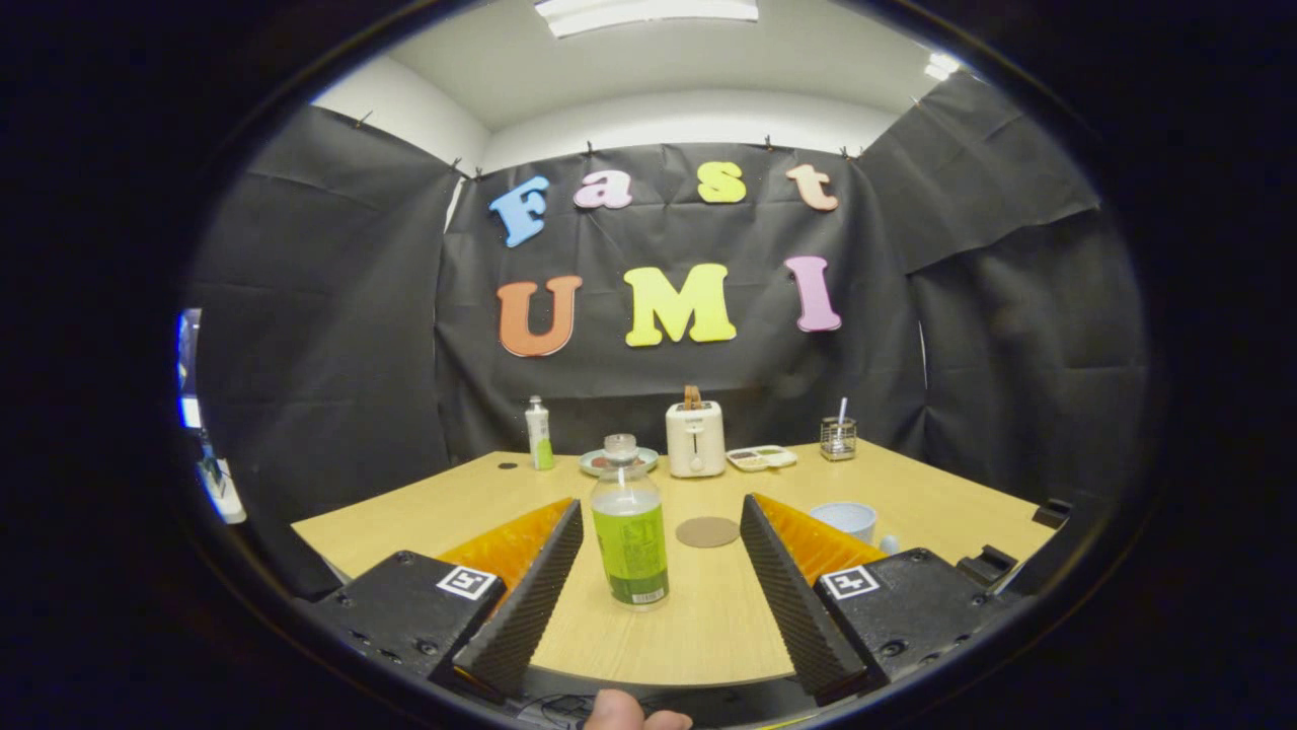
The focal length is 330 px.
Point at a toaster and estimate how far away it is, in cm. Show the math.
Location: (695, 438)
Endpoints: (666, 442), (723, 437)
Size in pixels = √((723 − 666)² + (442 − 437)²) = 57 px
True size ≈ 12.2 cm
Depth = focal length × true size ÷ size in pixels = 330 × 12.2 ÷ 57 = 70.6 cm
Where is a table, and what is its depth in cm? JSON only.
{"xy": [405, 513], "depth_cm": 38.7}
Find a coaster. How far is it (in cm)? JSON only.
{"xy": [707, 531], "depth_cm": 40.9}
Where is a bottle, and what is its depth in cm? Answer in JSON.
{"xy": [629, 535], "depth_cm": 22.6}
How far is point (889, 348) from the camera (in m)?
0.904
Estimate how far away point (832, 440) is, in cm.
67.7
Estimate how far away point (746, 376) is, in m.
0.948
